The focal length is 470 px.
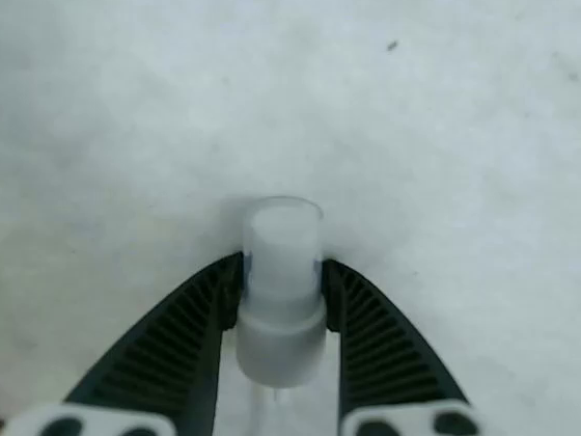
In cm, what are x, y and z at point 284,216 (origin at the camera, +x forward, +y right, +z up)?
(12.5, -0.2, 0.0)

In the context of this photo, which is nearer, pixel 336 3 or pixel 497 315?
pixel 336 3

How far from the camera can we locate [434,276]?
142mm

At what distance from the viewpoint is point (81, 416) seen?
2.99 inches

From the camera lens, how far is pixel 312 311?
0.424 ft

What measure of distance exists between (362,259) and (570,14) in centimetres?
7.9

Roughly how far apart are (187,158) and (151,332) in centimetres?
4.5

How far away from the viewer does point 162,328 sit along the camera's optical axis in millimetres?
103

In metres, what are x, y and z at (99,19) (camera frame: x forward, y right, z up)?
(0.103, -0.042, 0.043)

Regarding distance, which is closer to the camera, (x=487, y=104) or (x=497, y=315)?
(x=487, y=104)

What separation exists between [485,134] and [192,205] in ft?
0.258

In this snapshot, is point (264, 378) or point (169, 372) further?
point (264, 378)

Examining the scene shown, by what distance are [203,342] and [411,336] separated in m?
0.045

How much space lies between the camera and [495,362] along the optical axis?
16.1cm

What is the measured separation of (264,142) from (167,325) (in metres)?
0.050

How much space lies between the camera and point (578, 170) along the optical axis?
0.397 ft

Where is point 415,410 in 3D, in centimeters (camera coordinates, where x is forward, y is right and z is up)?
(7.9, 2.1, -3.2)

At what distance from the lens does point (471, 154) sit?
12.0cm

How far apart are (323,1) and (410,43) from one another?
0.022 meters

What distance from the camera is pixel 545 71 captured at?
108mm

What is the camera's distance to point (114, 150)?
0.121 metres
